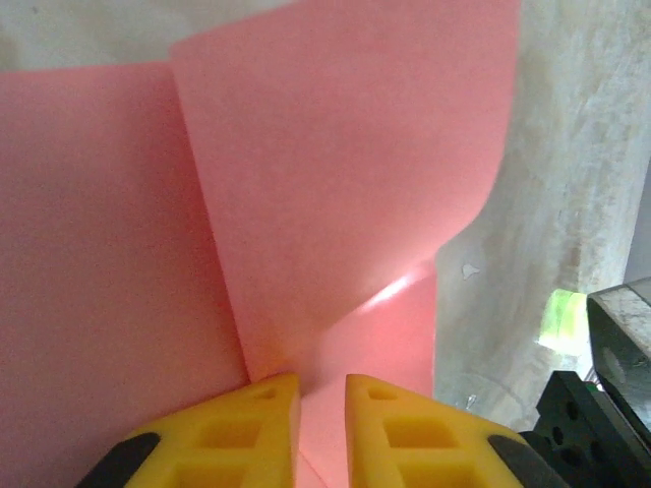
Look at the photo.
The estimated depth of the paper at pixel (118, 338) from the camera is 6.5 centimetres.
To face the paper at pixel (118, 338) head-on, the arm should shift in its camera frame up.
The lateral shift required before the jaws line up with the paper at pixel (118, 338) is 3.3 centimetres left.
